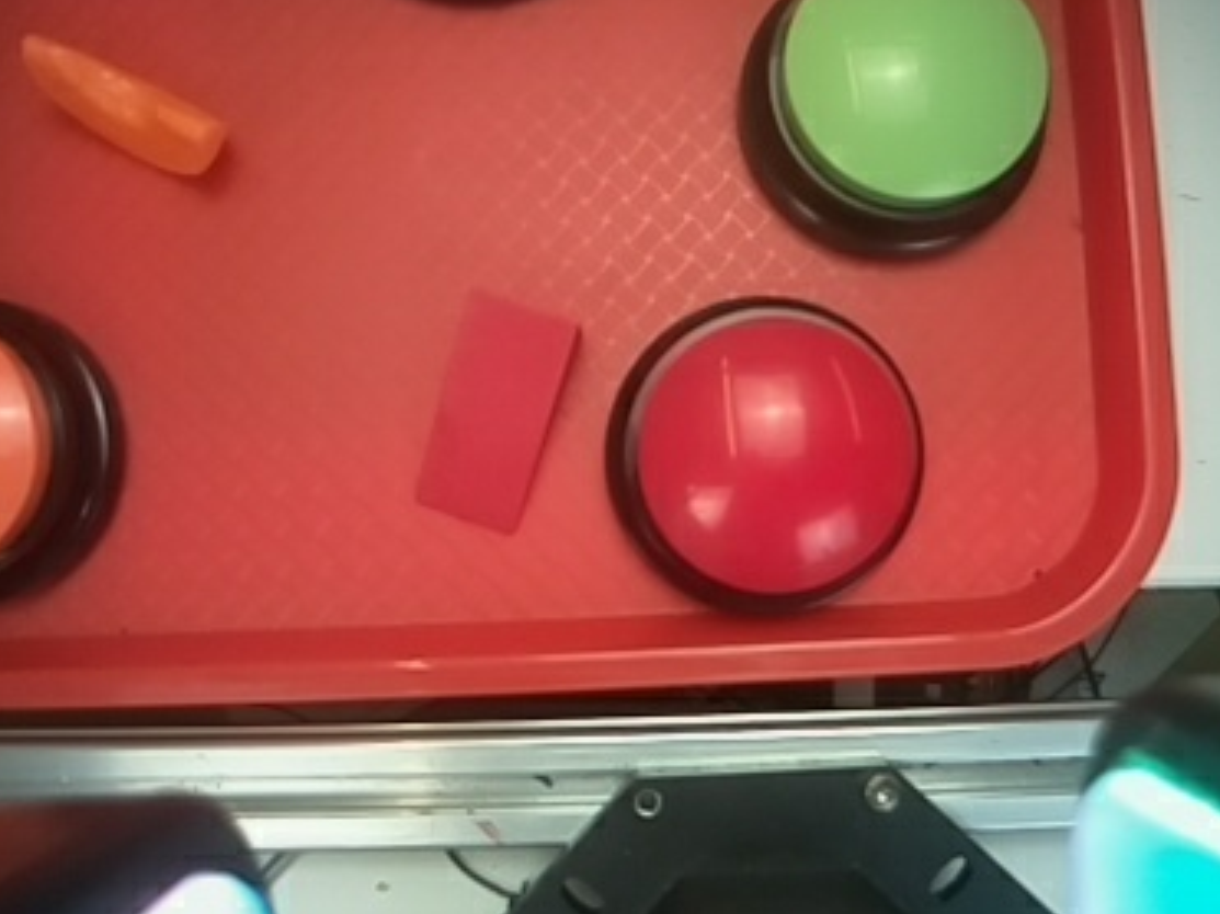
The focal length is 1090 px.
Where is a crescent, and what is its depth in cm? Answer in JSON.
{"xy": [129, 106], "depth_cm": 29.0}
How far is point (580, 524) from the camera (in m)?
0.305
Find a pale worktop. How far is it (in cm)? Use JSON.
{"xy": [1215, 264], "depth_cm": 32.2}
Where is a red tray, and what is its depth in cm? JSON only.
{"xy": [1063, 491], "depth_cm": 31.2}
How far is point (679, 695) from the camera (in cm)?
30.7
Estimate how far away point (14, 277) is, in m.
0.304
